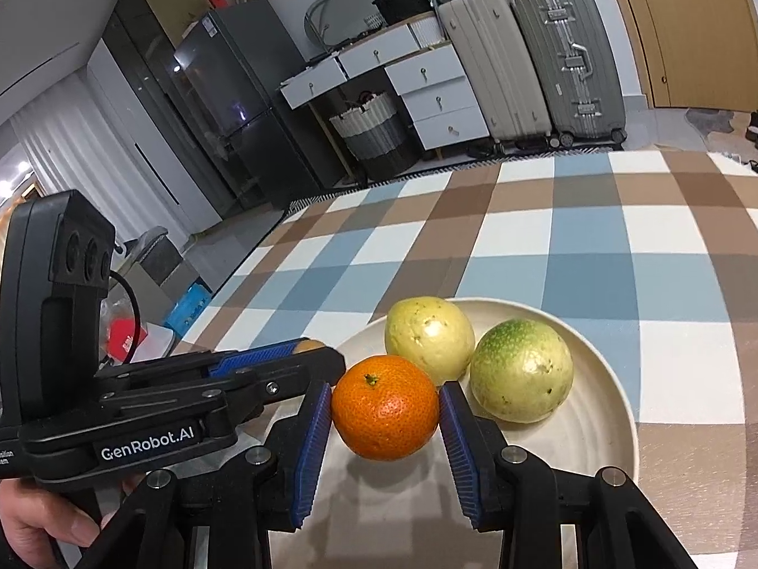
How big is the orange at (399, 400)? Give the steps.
Physical size ≈ 3.8 cm
Opposite edges: (338, 431), (433, 384)
Size in pixels = √((433 - 338)² + (431 - 384)²) = 106 px
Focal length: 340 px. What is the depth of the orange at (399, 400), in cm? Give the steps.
Depth = focal length × physical size / size in pixels = 340 × 3.8 / 106 = 12.2 cm
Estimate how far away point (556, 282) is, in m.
0.215
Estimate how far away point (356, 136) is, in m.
1.680
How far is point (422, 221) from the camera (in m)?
0.352
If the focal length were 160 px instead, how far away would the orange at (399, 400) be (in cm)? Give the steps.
Depth = focal length × physical size / size in pixels = 160 × 3.8 / 106 = 5.7 cm
